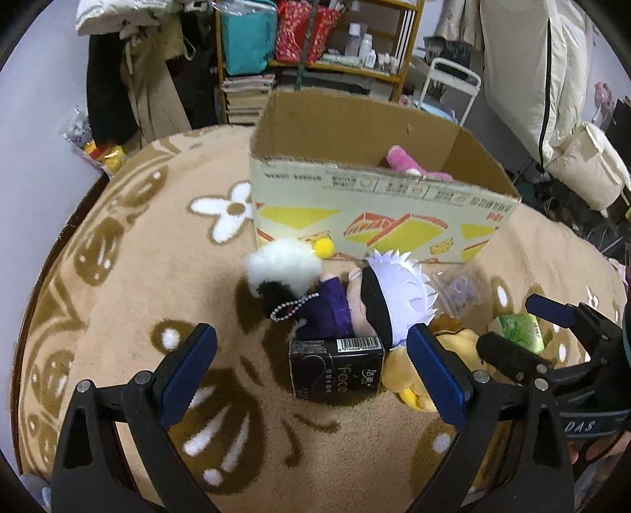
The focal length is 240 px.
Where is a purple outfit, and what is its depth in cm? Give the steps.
Pixel: (336, 307)
Edge pixels: (294, 314), (348, 306)
Apparent size = sqrt((348 - 294)^2 + (314 - 306)^2) = 55 px
True size: about 4.3 cm
Distance from the camera = focal length * true size / apparent size = 240 * 4.3 / 55 = 18.8 cm
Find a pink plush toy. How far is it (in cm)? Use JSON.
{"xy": [406, 162], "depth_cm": 25.4}
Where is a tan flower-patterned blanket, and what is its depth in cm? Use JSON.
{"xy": [118, 276], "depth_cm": 20.1}
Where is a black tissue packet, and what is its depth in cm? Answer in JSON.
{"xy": [337, 371], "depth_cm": 15.3}
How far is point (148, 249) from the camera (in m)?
0.219
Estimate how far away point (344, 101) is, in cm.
22.6
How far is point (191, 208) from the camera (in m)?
0.253
